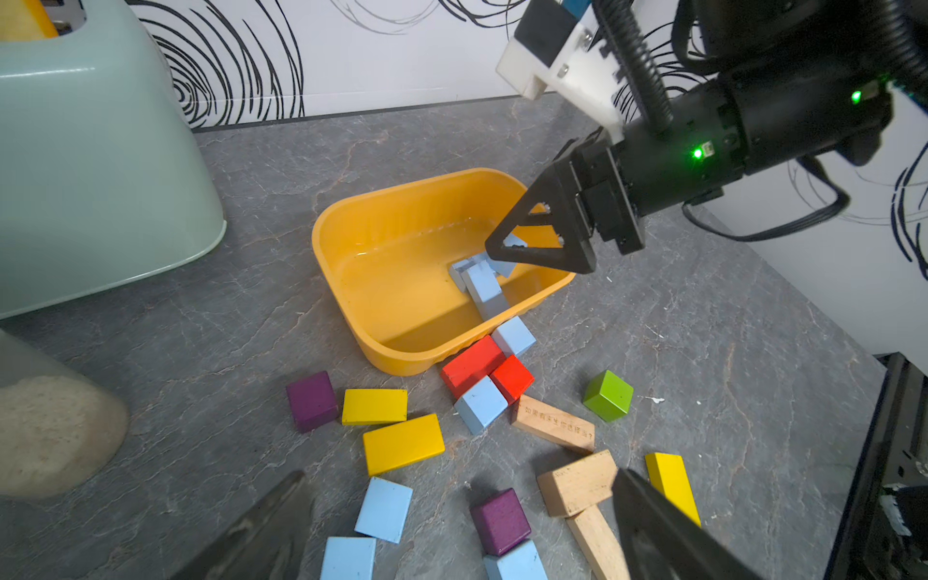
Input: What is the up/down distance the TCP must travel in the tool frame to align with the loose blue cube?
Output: down by 12.8 centimeters
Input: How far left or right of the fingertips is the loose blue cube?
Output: left by 5.0 centimeters
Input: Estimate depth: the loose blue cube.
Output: 21.3 centimeters
